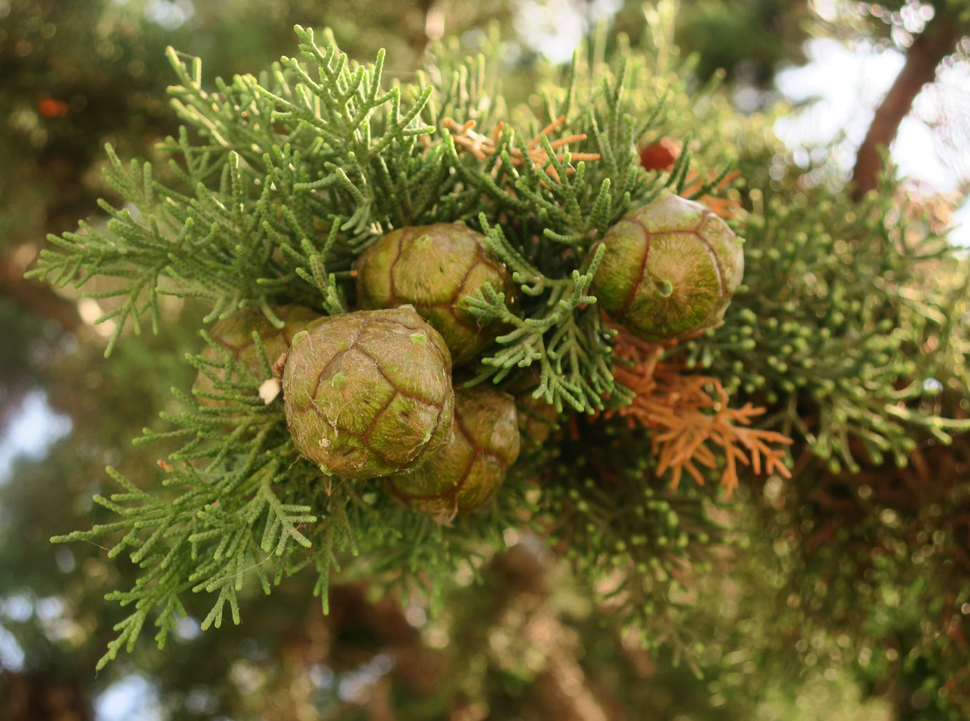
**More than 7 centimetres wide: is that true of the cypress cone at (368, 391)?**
No

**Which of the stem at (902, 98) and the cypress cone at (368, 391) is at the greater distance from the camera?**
Comparing the cypress cone at (368, 391) and the stem at (902, 98), the more distant object is the stem.

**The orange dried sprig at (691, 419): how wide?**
The span of the orange dried sprig at (691, 419) from edge to edge is 2.3 centimetres.

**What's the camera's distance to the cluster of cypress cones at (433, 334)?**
In camera coordinates, the cluster of cypress cones at (433, 334) has a depth of 16.6 centimetres.

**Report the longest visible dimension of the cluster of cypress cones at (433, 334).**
The object referred to as the cluster of cypress cones at (433, 334) is roughly 9.8 centimetres long.

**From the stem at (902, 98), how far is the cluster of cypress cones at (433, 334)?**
A straight line from the stem at (902, 98) to the cluster of cypress cones at (433, 334) would be 17.9 centimetres long.

